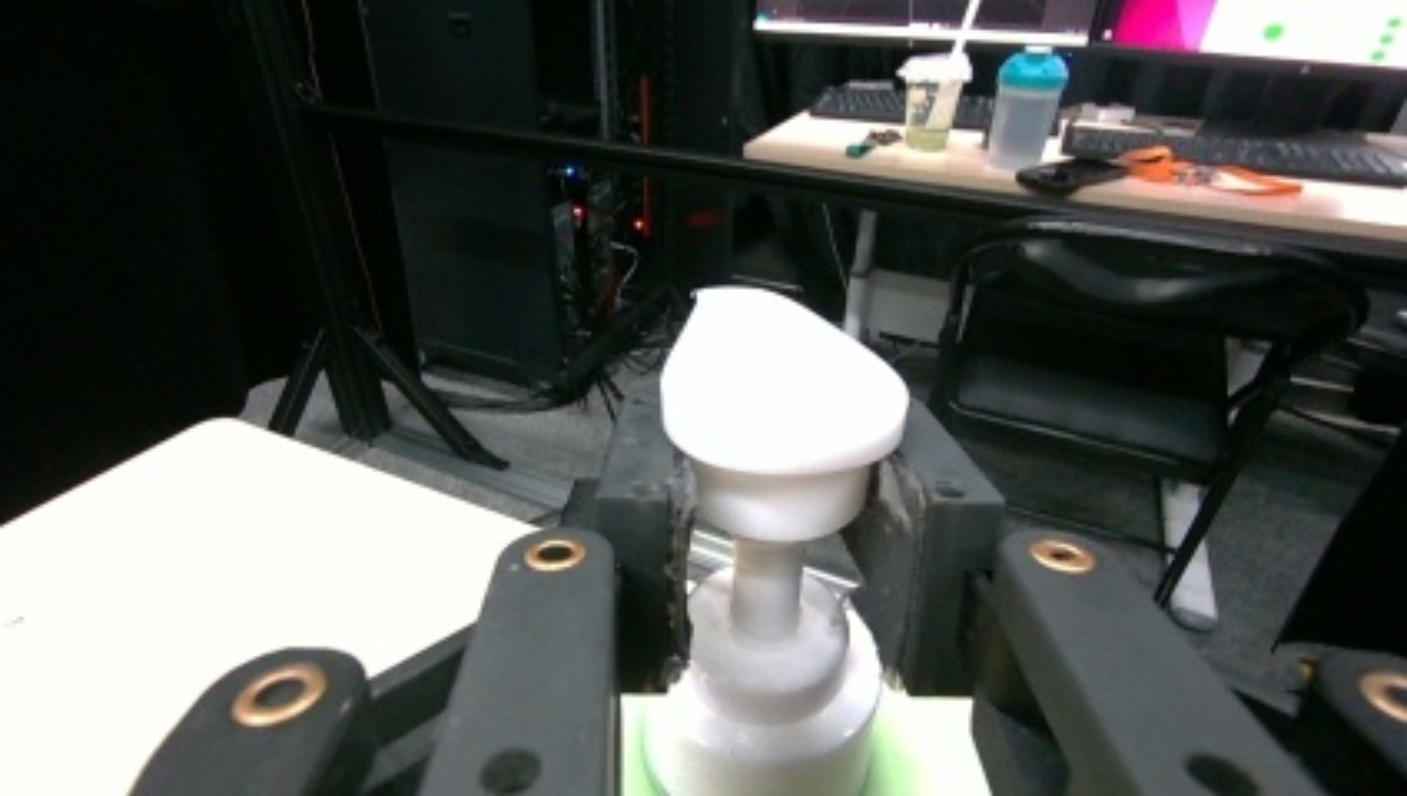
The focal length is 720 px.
Is the 9cm opening of the gripper too small for the bottle at (1033, 74)? -> No.
What 3D move in camera directions (left/right, up/down, forward/back) takes the white pump at (784, 406) to the position of the bottle at (1033, 74)? I need it in centimeters. -> Right by 43.3cm / up by 43.2cm / forward by 87.2cm.
